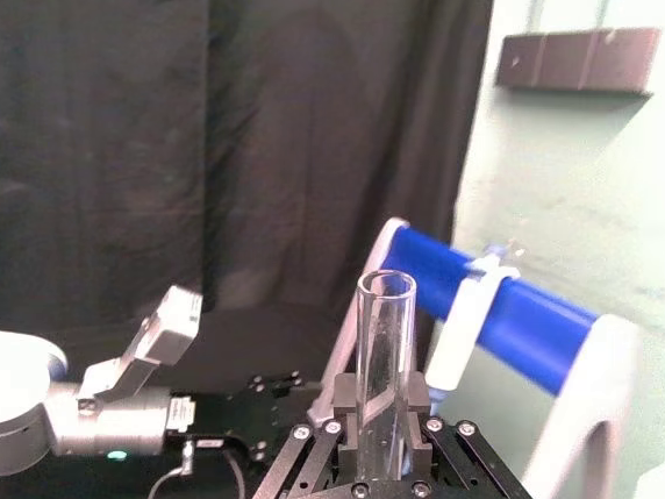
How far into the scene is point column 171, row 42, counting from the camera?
25.6 inches from the camera.
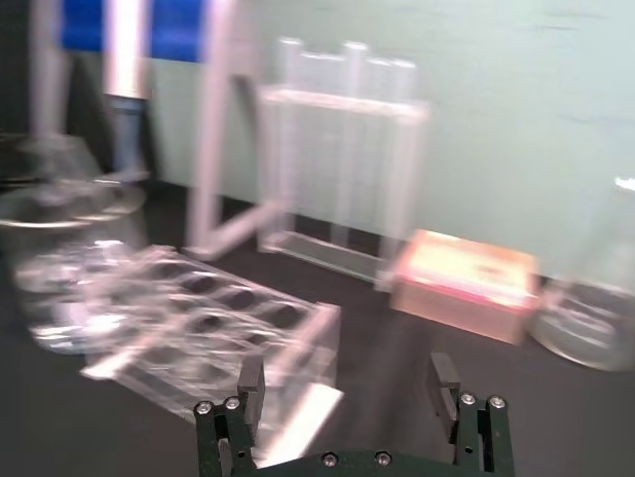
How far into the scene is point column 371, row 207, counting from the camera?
31.7 inches from the camera.
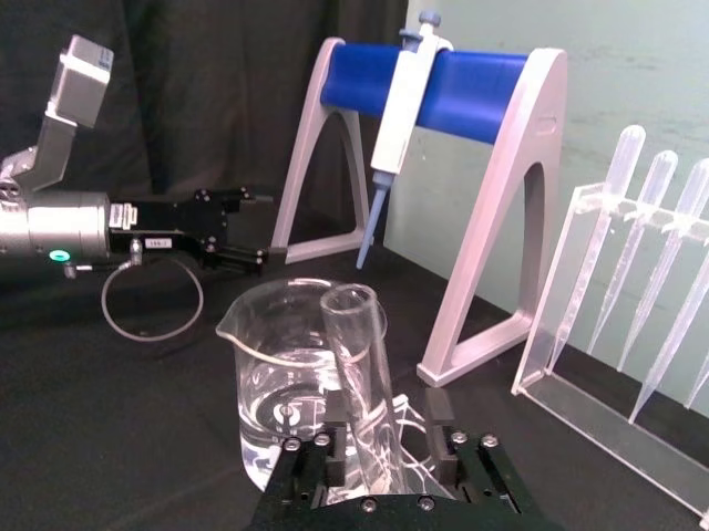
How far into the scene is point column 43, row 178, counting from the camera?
12.3 inches from the camera.
